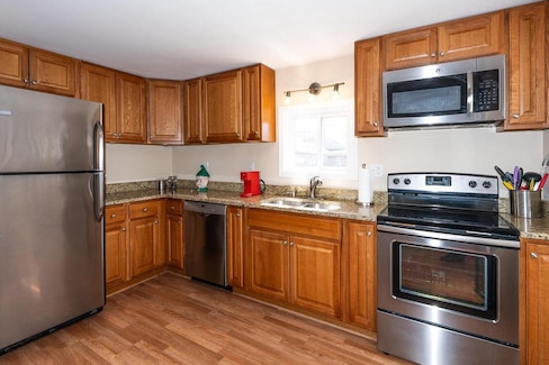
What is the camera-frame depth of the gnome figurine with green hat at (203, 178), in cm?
374.4
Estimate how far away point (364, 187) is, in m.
2.621
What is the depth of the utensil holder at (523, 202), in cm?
194.9
